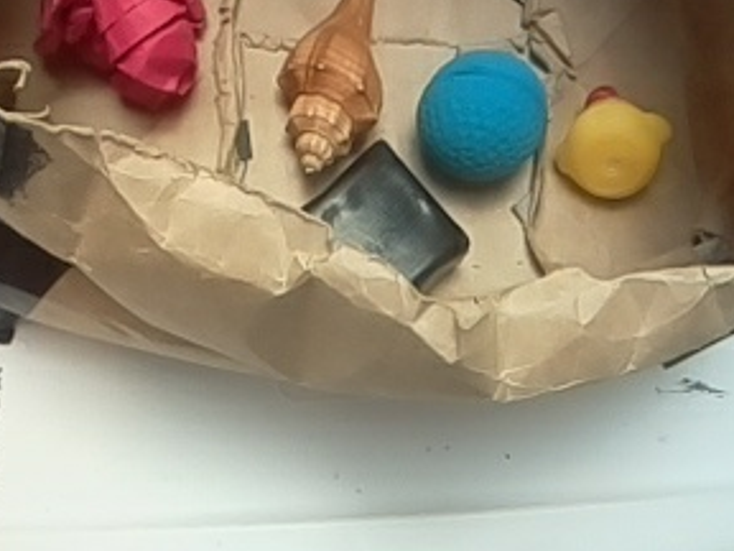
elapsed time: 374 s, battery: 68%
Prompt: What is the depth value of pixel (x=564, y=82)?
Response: About 313 mm

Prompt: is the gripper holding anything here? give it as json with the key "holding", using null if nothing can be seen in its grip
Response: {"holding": null}

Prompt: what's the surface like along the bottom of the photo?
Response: it's a plain white surface with a few small dark specks and marks.

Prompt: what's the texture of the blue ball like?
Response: it's covered in small bumps or dimples, with a line curving across the top.

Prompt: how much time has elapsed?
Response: 374 s

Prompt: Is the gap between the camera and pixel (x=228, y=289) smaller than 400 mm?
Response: Yes

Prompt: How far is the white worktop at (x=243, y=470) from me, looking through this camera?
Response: About 273 mm

